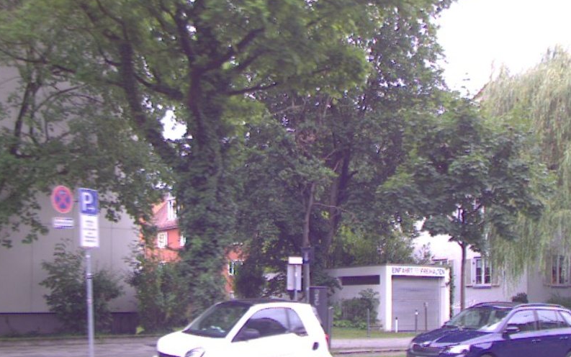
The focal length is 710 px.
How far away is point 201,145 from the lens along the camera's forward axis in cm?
1336

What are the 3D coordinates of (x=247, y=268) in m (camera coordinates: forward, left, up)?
(30.07, 1.65, -3.69)

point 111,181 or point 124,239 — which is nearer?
point 111,181

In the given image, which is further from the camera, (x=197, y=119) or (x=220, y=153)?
(x=220, y=153)

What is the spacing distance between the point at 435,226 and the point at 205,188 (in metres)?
5.29

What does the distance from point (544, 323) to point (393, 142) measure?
19.5 m

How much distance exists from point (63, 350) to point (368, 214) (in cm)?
1527

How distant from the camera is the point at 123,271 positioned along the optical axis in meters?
22.9

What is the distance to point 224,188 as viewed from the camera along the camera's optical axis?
13865 mm

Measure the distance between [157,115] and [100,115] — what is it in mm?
4390

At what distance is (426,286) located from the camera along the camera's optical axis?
30.4m

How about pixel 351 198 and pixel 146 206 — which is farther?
pixel 351 198

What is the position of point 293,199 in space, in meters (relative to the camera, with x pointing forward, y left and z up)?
(28.74, -0.31, -0.82)

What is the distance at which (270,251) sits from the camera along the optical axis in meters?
33.0

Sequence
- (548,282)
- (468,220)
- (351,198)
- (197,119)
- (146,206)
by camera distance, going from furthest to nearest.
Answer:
(548,282) > (351,198) > (146,206) > (468,220) > (197,119)

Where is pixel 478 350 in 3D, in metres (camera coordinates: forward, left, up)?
(12.90, -3.56, -3.05)

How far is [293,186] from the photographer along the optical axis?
98.0 ft

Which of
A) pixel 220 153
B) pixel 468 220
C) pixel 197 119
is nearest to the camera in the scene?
pixel 197 119

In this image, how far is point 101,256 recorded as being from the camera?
22.7 meters

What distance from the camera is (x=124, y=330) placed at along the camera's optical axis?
1928 cm

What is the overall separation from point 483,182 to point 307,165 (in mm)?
11605

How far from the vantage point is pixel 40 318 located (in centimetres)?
2154

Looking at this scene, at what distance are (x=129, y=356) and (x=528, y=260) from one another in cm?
1898
